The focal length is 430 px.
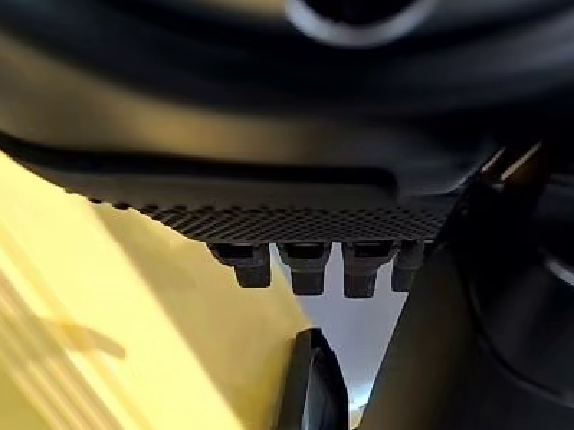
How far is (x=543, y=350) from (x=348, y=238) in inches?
1.81

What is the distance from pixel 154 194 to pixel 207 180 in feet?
0.041

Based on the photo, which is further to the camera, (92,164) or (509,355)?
(92,164)

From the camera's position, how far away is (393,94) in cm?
5.3

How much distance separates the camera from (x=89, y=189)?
0.076m

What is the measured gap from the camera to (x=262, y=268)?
130 mm

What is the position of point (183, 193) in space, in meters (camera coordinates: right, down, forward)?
(-0.016, -0.003, 0.074)

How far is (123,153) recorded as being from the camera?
6.9cm

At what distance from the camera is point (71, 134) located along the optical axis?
2.66 inches

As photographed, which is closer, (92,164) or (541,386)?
(541,386)

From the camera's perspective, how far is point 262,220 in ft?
0.280

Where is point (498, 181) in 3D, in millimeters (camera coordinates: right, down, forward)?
(29, -4, 58)

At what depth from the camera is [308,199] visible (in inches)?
2.79

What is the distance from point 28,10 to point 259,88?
2.7cm

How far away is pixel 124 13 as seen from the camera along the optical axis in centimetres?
5.5

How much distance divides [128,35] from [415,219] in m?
0.049

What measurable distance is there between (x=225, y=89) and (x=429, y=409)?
51mm

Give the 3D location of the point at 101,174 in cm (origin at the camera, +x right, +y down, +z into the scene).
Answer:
(-2.8, -0.6, 7.1)

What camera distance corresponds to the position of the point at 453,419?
5.6 centimetres
